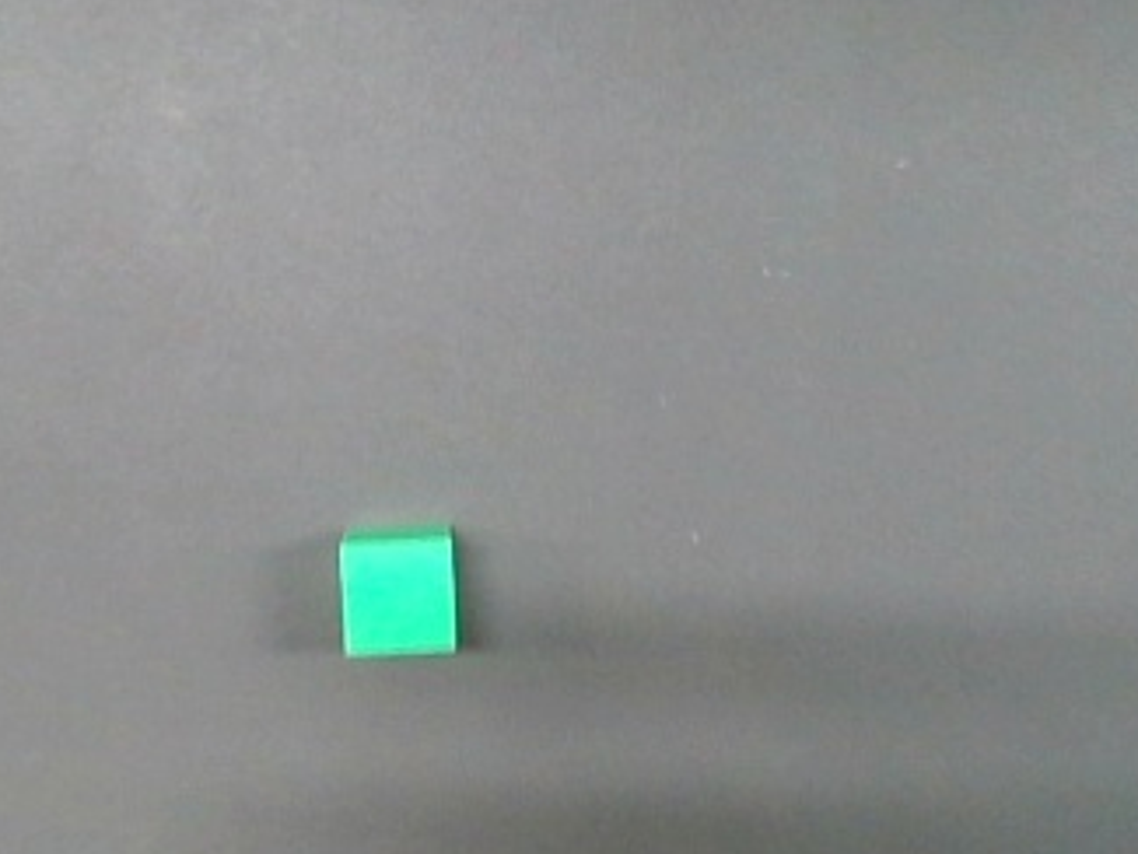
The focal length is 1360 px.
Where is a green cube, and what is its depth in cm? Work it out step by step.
Location: (397, 575)
Opposite edges: (399, 530), (399, 652)
Span in pixels = 652 - 530 = 122 px
Physical span ≈ 3.9 cm
Distance = focal length * physical span / span in pixels = 1360 * 3.9 / 122 = 43.5 cm
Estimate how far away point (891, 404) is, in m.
0.438
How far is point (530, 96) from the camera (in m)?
0.425
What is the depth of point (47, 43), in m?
0.425
